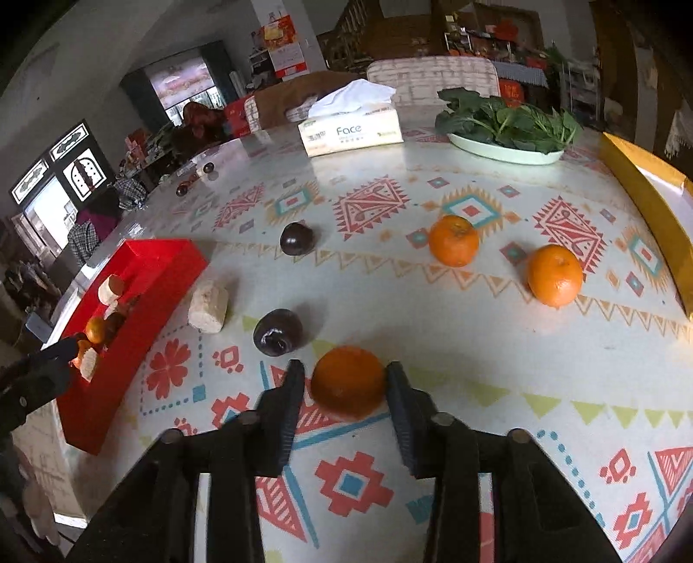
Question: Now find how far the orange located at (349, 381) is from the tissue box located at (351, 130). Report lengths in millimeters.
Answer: approximately 329 millimeters

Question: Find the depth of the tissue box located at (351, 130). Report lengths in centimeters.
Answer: approximately 30.5 centimeters

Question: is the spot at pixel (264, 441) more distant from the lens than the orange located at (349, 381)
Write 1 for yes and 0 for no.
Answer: 0

